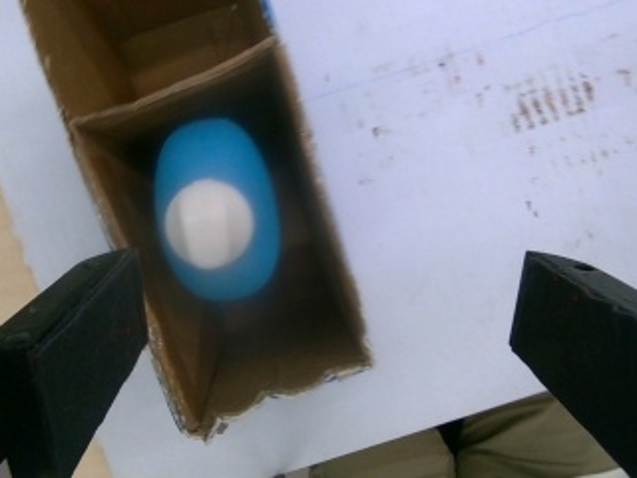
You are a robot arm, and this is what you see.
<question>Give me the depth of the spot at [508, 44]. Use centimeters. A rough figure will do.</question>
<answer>36</answer>
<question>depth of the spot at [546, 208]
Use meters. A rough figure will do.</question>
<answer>0.38</answer>
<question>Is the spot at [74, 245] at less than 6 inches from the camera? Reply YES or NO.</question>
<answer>NO</answer>
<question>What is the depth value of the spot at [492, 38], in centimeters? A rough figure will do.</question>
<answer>36</answer>
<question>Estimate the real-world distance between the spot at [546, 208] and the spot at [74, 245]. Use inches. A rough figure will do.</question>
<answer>16</answer>
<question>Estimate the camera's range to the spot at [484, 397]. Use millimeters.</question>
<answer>390</answer>
